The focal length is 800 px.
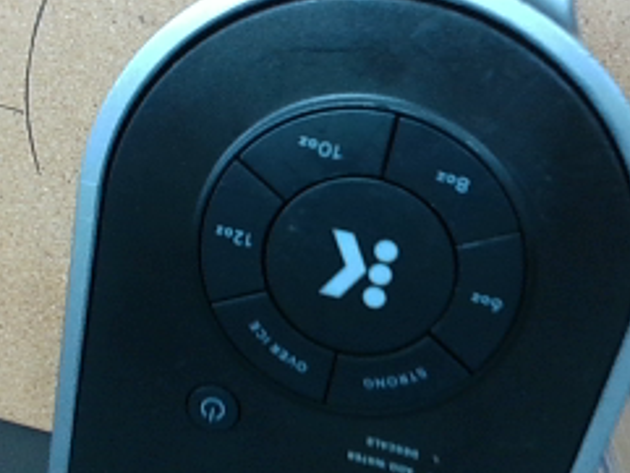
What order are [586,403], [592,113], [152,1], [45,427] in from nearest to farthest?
1. [592,113]
2. [586,403]
3. [152,1]
4. [45,427]

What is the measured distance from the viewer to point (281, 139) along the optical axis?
0.504 ft

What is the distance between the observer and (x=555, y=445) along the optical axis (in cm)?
16.9

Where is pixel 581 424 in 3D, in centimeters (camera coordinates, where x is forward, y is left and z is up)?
(16.7, -5.5, -3.9)

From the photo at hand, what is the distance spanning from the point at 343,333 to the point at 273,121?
4.6 centimetres

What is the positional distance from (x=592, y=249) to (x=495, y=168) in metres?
0.03

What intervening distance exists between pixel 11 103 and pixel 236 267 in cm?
38.3

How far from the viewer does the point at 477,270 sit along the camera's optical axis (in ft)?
0.51

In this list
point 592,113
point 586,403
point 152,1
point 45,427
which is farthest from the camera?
point 45,427

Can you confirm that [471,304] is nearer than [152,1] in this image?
Yes

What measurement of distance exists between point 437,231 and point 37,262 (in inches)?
17.08

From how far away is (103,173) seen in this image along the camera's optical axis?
16.3 cm

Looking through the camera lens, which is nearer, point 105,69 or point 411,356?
point 411,356

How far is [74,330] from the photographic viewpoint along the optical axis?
17.9cm

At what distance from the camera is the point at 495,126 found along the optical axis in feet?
0.48

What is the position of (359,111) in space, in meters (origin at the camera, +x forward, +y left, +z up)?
(0.149, -0.008, 0.024)

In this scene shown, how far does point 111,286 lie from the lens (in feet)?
0.57

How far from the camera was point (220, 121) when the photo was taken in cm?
15.5

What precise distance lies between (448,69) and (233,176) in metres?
0.05

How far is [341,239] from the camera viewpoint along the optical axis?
0.16m

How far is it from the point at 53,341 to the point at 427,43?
47.2cm

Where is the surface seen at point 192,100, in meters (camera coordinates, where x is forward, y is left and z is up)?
(0.154, 0.024, 0.026)

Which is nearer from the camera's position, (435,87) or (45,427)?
(435,87)
